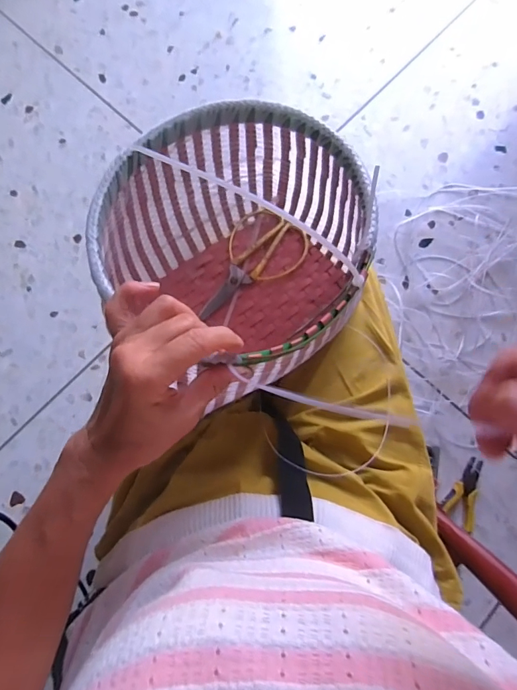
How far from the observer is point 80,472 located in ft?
0.91

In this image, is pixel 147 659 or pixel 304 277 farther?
pixel 304 277

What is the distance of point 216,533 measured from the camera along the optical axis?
35.4cm

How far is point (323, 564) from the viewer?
0.32m

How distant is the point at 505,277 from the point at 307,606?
0.89 meters

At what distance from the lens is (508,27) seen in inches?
42.55

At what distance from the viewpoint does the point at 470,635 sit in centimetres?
26.3

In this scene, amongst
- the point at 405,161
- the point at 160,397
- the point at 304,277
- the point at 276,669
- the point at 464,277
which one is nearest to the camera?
the point at 276,669

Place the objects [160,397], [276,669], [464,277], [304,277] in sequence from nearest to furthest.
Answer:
[276,669], [160,397], [304,277], [464,277]

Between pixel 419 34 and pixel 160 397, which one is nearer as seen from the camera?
pixel 160 397

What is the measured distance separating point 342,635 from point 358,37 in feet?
4.25

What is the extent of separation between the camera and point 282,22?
107.4cm

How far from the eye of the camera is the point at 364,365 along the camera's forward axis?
1.556 feet

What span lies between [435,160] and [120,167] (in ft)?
2.98

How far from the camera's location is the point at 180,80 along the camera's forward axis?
104.0cm

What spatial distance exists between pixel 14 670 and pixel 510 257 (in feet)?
3.51

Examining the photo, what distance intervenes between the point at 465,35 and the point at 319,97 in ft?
1.41

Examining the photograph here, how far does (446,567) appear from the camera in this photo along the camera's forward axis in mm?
426

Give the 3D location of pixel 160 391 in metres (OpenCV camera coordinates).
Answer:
(-0.061, 0.029, 0.257)

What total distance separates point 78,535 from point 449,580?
36.6 cm

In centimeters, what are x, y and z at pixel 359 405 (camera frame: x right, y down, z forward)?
(11.0, 6.6, 45.1)

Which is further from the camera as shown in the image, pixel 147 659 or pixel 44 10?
pixel 44 10

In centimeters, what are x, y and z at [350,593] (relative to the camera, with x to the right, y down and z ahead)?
(5.5, 15.0, 24.9)
